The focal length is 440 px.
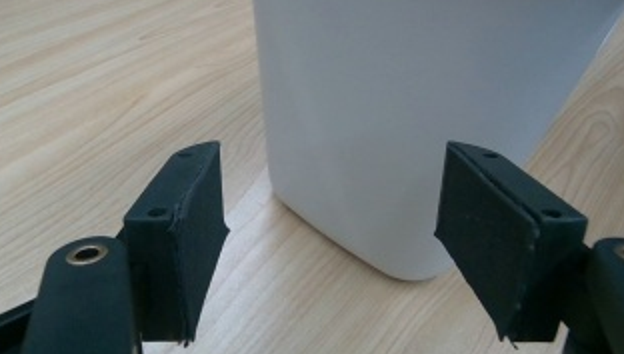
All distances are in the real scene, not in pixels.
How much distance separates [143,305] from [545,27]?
4.33 inches

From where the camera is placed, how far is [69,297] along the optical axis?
0.061 m

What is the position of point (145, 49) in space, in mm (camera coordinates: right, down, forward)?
(-127, -97, 323)

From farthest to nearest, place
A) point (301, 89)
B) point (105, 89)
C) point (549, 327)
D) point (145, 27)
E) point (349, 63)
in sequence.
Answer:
1. point (145, 27)
2. point (105, 89)
3. point (301, 89)
4. point (349, 63)
5. point (549, 327)

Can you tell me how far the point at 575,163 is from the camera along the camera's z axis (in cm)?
26.0

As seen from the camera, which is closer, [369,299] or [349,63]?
[349,63]

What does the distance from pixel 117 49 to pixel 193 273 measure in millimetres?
293

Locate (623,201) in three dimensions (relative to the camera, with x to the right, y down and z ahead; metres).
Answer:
(0.170, 0.013, 0.242)

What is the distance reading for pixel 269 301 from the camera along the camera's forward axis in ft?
0.626

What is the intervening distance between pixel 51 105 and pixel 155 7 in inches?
5.59

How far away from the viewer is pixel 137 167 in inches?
9.46

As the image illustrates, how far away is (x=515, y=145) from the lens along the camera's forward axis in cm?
12.6

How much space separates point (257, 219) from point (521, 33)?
0.149 metres

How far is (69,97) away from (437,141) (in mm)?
253

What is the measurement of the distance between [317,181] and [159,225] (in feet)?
0.380

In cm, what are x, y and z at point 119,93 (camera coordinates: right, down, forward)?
(-12.9, -5.6, 28.5)

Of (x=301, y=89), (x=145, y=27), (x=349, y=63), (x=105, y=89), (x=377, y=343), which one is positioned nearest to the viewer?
(x=349, y=63)

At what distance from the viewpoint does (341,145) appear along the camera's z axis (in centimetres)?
16.2

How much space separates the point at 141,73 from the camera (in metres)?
0.302

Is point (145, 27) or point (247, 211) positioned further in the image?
point (145, 27)

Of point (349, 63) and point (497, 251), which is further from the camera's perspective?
point (349, 63)

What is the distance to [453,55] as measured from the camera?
11.7 centimetres

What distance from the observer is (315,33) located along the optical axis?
138 mm
